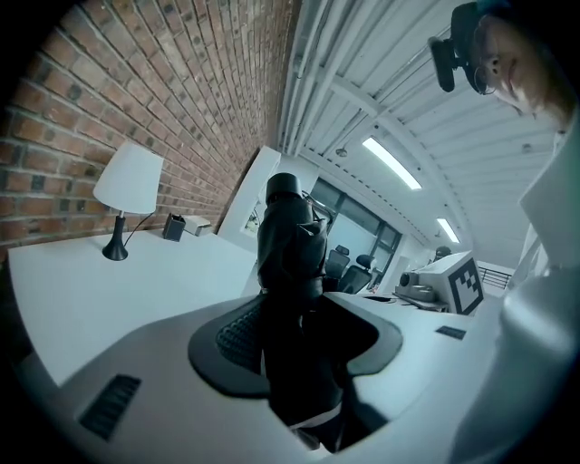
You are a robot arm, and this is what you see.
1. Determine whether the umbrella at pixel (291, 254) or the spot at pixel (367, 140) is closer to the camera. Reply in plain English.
That would be the umbrella at pixel (291, 254).
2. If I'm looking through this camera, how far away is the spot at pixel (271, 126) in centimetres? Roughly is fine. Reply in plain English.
Somewhere near 158 centimetres.
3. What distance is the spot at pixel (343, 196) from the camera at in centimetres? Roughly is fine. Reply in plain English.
Approximately 341 centimetres.
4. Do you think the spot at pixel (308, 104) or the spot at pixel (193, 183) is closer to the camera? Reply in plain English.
It looks like the spot at pixel (193, 183) is nearer.
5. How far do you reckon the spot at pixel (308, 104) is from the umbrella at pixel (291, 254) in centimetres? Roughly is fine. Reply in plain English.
About 207 centimetres.
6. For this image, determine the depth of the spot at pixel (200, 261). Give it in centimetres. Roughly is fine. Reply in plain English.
It's 60 centimetres away.
